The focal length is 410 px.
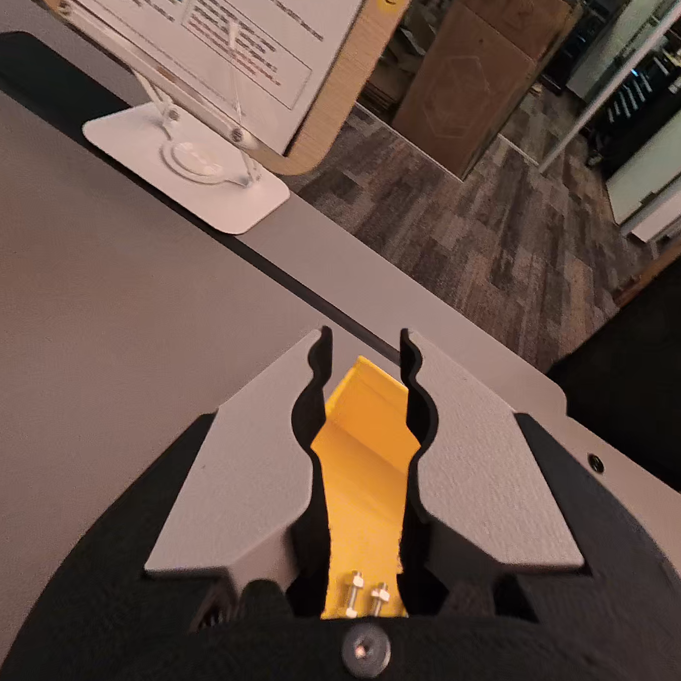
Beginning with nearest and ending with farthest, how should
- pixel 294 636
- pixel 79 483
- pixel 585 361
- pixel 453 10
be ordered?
pixel 294 636 → pixel 79 483 → pixel 585 361 → pixel 453 10

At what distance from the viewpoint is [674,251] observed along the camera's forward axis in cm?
240.0

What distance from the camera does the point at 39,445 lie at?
1.097ft

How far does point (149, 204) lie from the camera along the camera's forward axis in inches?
20.60

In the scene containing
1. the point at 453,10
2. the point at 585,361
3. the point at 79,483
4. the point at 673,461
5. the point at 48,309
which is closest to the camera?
the point at 79,483

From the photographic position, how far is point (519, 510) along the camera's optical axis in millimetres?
67

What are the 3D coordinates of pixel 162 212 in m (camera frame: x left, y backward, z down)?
(0.212, -0.524, -0.150)

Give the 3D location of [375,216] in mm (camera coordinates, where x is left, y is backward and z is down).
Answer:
(-181, -2051, -594)

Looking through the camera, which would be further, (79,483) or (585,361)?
(585,361)

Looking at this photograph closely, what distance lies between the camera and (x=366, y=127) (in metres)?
2.568

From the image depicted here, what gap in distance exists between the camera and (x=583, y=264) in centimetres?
281.3

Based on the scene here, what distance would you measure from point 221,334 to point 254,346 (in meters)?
0.037

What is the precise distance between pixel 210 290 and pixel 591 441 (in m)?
0.645

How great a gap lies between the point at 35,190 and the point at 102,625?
1.768 ft

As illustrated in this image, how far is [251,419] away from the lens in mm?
92

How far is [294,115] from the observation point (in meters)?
0.424

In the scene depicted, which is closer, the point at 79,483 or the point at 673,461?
the point at 79,483

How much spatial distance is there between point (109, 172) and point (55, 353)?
25.7cm

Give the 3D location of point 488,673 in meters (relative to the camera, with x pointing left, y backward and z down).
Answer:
(-0.017, -0.044, 0.039)

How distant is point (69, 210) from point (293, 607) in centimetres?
46.0

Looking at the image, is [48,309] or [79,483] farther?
[48,309]

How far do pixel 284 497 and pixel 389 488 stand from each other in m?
0.383

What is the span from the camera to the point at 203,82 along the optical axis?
43.3cm
